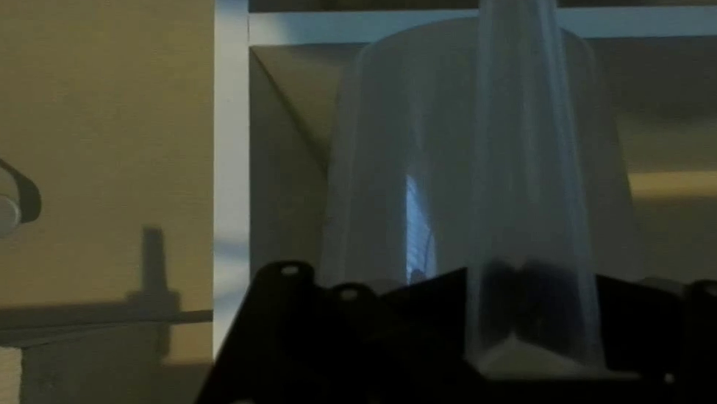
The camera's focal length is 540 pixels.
sensor-to-point column 701, row 27 distance:
20.1cm
range to point column 412, row 45:
20.0cm
depth reading for point column 385, row 313:
11.3cm
measured distance point column 120, row 79 to point column 385, row 313:
60.2cm
